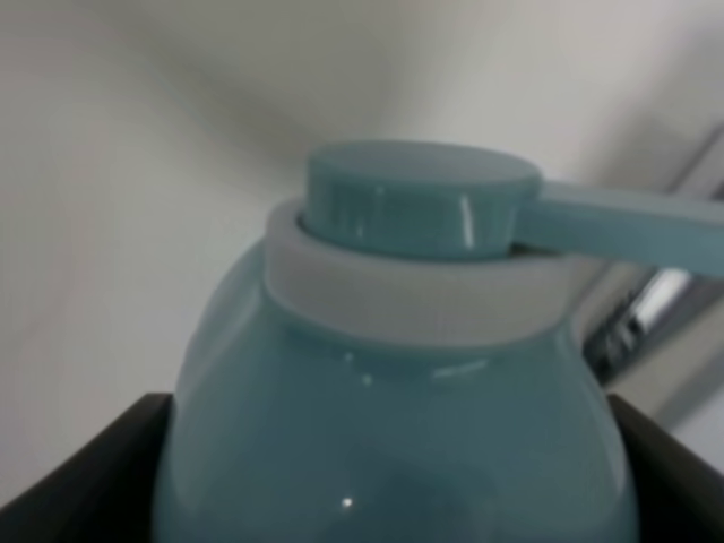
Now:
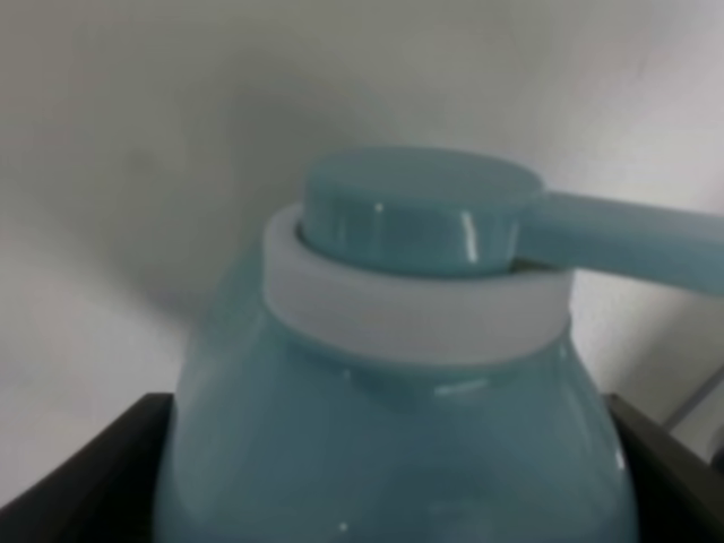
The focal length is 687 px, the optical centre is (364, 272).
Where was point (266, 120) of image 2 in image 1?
[291, 105]
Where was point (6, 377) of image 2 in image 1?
[109, 275]
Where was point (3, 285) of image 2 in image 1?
[115, 210]
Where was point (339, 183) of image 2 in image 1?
[335, 150]
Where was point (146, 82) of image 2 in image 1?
[219, 79]
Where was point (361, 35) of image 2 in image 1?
[351, 55]
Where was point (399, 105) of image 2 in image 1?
[374, 98]
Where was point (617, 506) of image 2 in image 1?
on the gripper
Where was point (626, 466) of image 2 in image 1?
on the gripper
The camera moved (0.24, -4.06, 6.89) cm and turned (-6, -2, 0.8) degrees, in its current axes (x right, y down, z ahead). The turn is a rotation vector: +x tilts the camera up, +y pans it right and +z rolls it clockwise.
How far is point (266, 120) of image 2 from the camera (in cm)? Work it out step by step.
Match in image 1: (291, 105)
Lens distortion: small
With the camera's turn undone = (291, 105) rotated by (6, 2, -0.8) degrees = (310, 28)
Disparity in y = 28 − 120 = -92 px
Pixels from centre = 28 − 272 = -244 px
Depth = (focal length × move down − pixels from centre × move ahead) / disparity = (687 × (-4.06) − (-244) × 6.89) / (-92) = (-2789.22 − (-1681.16)) / (-92) = -1108.06 / (-92) = 12.0 cm
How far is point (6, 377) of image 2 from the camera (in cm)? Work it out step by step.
Match in image 1: (109, 275)
Lens distortion: small
With the camera's turn undone = (109, 275) rotated by (6, 2, -0.8) degrees = (134, 207)
Disparity in y = 207 − 377 = -170 px
Pixels from centre = 207 − 272 = -65 px
Depth = (focal length × move down − pixels from centre × move ahead) / disparity = (687 × (-4.06) − (-65) × 6.89) / (-170) = (-2789.22 − (-447.85)) / (-170) = -2341.37 / (-170) = 13.8 cm
